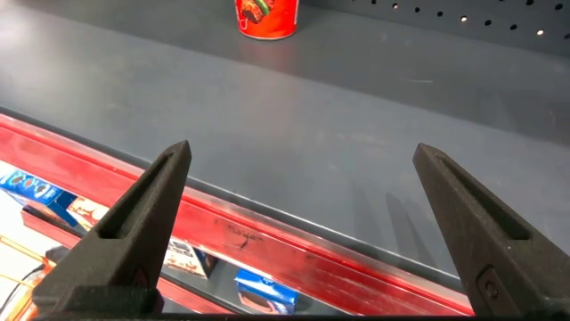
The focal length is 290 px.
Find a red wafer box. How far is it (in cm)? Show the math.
Position in the image: (265, 16)
Opposite edges: (238, 20), (296, 20)
Apparent size = 296 - 238 = 58 px
Actual size ≈ 6.8 cm
Distance from the camera = focal length * actual size / apparent size = 290 * 6.8 / 58 = 34.0 cm
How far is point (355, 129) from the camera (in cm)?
24.6
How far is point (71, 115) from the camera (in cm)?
24.4
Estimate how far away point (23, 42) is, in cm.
32.4
